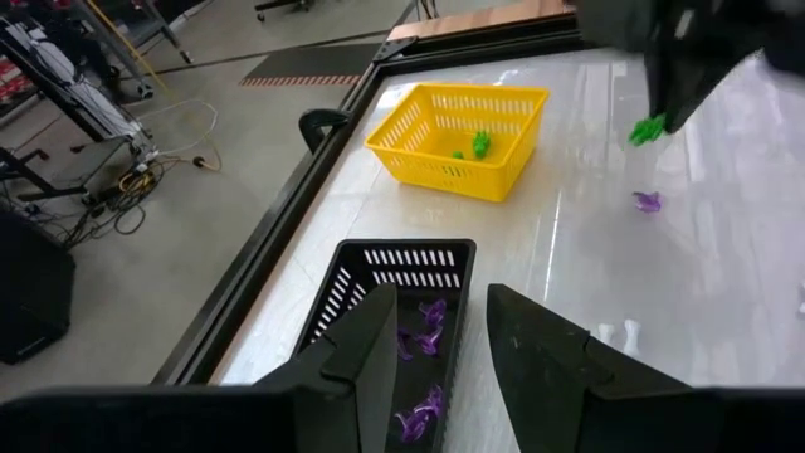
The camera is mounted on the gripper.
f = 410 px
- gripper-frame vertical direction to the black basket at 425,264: down
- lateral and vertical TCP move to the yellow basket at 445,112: 0.03 m to the right; 0.02 m up
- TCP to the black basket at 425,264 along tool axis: 0.19 m
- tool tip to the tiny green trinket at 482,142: 0.34 m
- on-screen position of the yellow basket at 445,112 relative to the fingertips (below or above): above
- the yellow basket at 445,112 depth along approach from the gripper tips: 0.38 m
